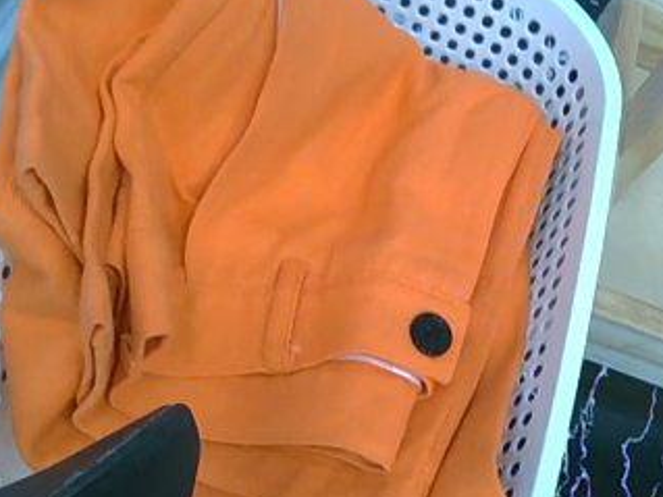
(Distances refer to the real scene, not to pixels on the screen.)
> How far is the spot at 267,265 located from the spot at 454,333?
About 9.2 cm apart.
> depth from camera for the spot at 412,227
Close to 37.4 cm.
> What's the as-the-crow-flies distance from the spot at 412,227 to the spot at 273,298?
About 7.1 cm, straight-line.
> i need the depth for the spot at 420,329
Roughly 34.8 cm from the viewpoint.
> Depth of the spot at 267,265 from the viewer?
Around 38.0 cm.
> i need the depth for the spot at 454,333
35.3 cm or so.
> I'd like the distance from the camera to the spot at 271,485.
It's 33.3 cm away.
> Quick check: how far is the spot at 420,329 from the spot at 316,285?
roughly 5.2 cm
